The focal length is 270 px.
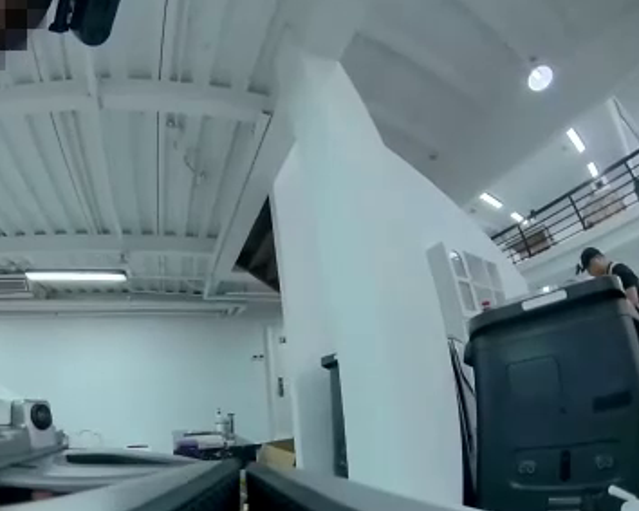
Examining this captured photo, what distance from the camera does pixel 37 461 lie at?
0.07 meters

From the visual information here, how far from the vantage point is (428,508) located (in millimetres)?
60

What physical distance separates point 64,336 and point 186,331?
1.72m

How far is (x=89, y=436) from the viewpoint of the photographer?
80.63 inches

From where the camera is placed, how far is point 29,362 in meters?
2.06

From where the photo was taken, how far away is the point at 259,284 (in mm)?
3601

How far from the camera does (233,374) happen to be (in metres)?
3.31

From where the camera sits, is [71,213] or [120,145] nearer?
[120,145]

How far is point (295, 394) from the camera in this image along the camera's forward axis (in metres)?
1.38

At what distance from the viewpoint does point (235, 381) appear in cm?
326.9

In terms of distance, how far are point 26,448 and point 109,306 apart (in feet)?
12.53

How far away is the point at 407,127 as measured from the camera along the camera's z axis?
16.209ft

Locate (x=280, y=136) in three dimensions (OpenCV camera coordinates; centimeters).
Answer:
(-21.2, -73.9, 169.3)

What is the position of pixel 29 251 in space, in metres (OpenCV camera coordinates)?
(-2.777, -0.244, 1.805)

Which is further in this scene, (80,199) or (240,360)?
(240,360)

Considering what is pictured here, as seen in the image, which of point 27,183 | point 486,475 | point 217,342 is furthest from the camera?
point 217,342

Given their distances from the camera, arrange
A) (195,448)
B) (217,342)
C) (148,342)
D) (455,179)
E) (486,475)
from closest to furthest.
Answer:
(486,475)
(195,448)
(148,342)
(217,342)
(455,179)

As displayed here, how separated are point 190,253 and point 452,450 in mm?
2735

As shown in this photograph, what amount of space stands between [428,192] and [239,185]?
215.1 cm

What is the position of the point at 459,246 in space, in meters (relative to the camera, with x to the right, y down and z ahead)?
(1.264, -0.120, 2.508)

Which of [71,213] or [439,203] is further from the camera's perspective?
[439,203]

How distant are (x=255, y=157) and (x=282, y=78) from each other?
0.55 meters

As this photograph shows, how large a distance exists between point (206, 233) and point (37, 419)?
9.467 feet
